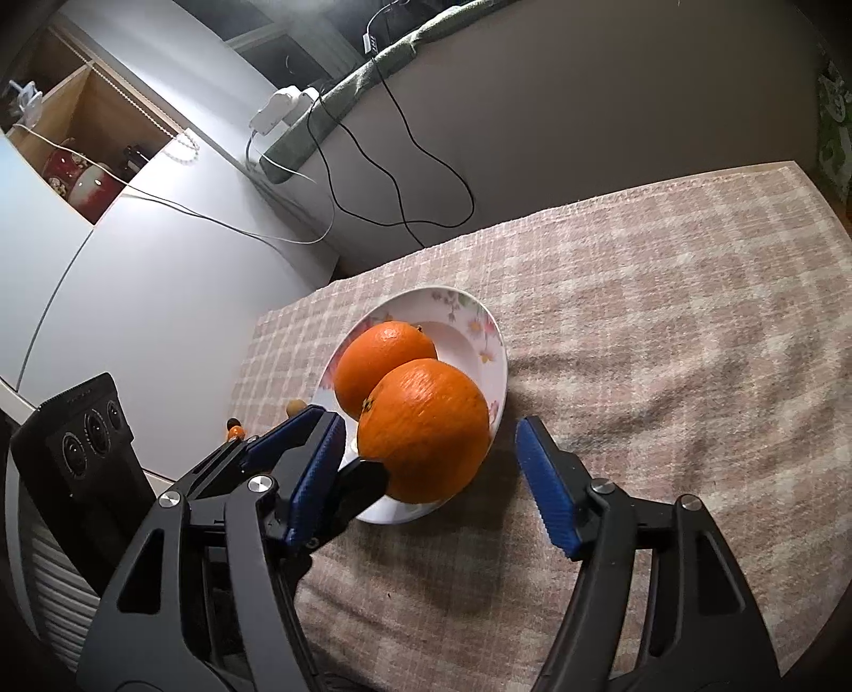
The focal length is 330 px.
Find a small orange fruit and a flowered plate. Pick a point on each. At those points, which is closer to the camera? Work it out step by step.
Small orange fruit: at (424, 419), depth ≈ 13.3 cm
Flowered plate: at (463, 330), depth ≈ 23.0 cm
Comparison: 13.3 < 23.0
Closer to the camera: small orange fruit
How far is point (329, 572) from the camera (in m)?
0.20
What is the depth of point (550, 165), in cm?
48.2
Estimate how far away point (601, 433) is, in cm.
15.8
